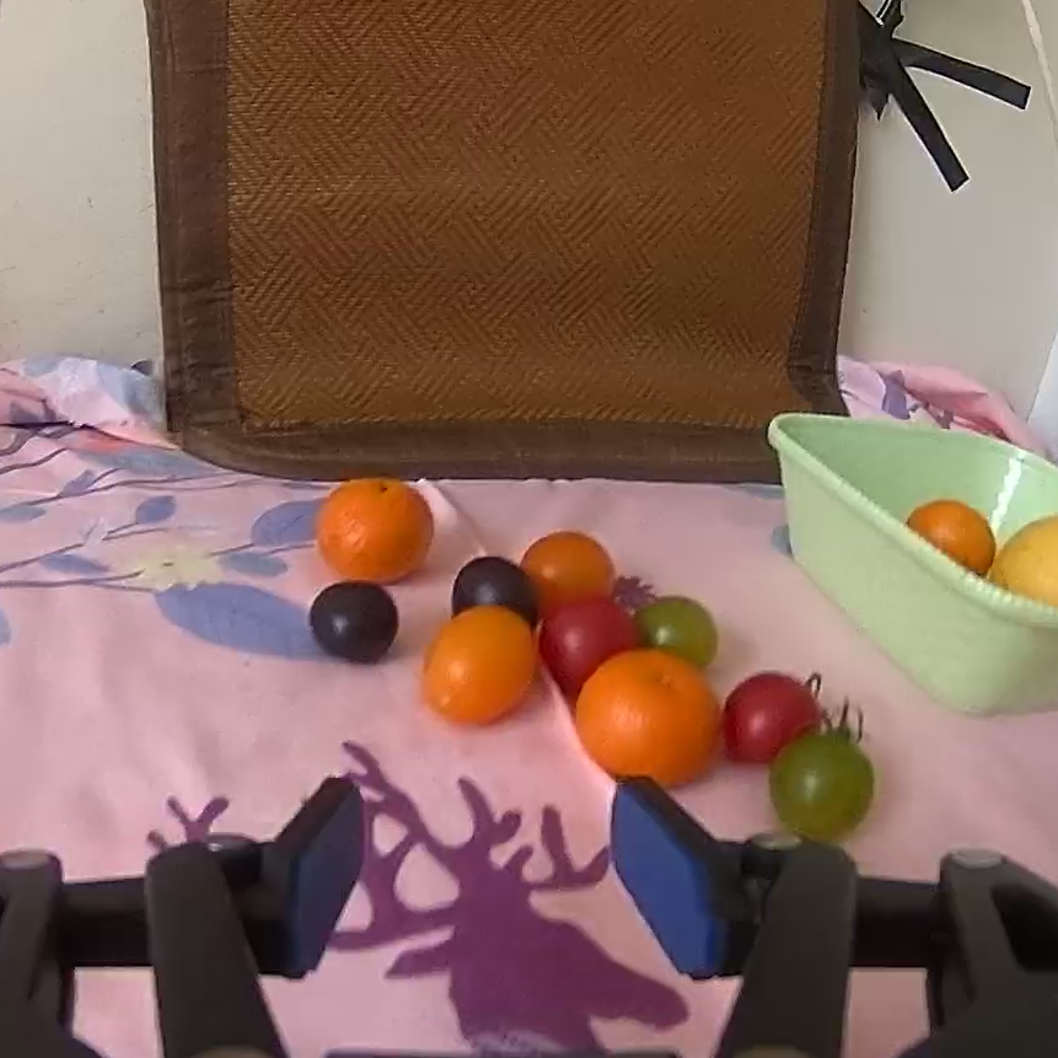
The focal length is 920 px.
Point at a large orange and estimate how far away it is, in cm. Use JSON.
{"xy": [645, 714], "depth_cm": 22.7}
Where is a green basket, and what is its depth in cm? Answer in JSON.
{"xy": [972, 642], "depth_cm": 26.7}
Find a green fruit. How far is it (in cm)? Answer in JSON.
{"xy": [672, 624], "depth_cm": 27.4}
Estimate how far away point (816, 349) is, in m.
0.53
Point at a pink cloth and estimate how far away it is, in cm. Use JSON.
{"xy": [37, 630], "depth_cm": 25.6}
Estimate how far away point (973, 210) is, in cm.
53.5
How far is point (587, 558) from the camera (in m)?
0.30
